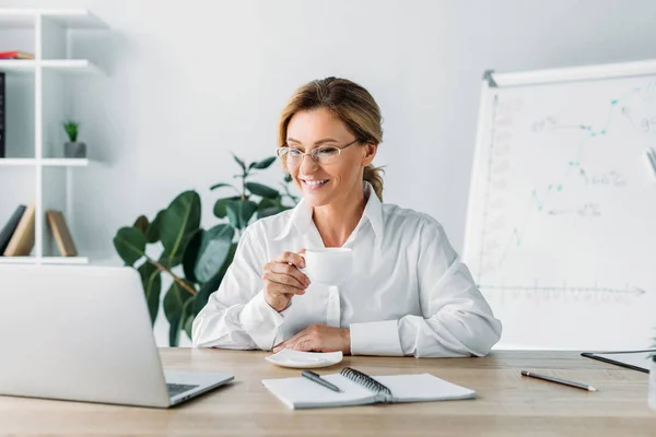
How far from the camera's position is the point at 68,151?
328 centimetres

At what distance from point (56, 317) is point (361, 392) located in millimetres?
497

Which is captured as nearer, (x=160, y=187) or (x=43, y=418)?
(x=43, y=418)

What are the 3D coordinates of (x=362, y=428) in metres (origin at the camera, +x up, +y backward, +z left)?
(-0.30, -1.05, -0.05)

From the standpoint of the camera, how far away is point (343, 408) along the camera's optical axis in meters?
1.15

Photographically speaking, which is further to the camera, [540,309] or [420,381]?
[540,309]

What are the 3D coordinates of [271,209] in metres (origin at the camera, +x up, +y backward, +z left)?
(0.04, -3.03, 0.23)

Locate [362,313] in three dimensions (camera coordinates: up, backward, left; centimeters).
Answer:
(-24, -188, -9)

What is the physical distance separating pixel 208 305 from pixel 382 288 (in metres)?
0.44

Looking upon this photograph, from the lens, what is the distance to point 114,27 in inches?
135

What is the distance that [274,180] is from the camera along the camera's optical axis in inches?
136

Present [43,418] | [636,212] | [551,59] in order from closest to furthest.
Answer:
[43,418], [636,212], [551,59]

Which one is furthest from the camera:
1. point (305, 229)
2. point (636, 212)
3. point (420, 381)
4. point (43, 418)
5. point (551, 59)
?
point (551, 59)

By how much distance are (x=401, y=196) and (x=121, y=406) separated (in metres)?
2.42

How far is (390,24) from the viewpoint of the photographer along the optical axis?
3416mm

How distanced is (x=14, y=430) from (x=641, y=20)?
3.13 meters

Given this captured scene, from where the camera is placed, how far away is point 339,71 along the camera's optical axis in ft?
11.3

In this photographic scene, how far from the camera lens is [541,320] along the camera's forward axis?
9.57ft

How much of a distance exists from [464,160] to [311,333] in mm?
1958

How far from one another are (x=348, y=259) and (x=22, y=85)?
2.56 meters

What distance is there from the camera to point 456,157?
341cm

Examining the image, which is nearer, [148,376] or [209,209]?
[148,376]

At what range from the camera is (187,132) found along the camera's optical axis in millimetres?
3461
